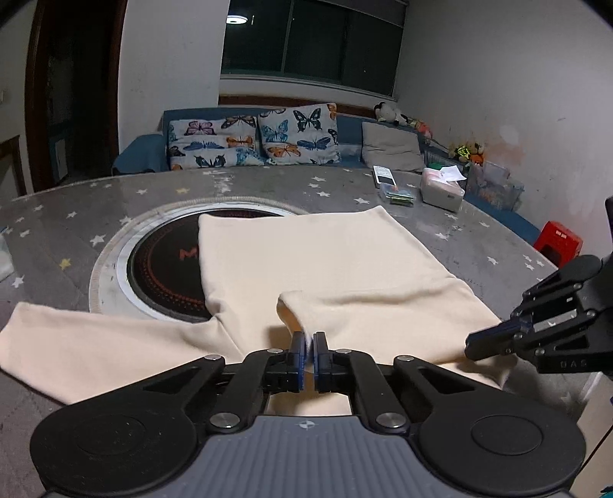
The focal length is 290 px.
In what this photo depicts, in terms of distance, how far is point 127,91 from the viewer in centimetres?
142.9

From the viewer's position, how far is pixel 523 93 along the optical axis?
4.781ft

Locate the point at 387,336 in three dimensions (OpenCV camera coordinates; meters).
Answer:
(0.065, 0.055, 0.225)

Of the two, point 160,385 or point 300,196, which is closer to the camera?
point 160,385

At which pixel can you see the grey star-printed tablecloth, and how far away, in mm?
(69, 238), 298 mm

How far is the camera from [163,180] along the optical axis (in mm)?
493

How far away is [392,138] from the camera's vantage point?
7.252ft

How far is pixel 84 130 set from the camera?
2.23 m

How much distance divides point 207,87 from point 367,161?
1.40 m

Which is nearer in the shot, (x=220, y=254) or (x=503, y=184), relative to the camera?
(x=220, y=254)

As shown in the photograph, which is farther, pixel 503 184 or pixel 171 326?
pixel 503 184

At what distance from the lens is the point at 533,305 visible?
0.18 metres

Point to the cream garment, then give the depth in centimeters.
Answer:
(314,264), 31.1 centimeters

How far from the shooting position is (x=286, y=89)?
90.61 inches

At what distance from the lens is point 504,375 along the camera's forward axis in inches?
7.66

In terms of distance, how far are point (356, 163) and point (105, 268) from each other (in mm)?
2171

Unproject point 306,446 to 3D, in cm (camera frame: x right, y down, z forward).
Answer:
(0.0, 3.8, 5.3)

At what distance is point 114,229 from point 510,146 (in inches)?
101.07

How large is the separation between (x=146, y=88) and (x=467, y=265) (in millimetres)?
2203
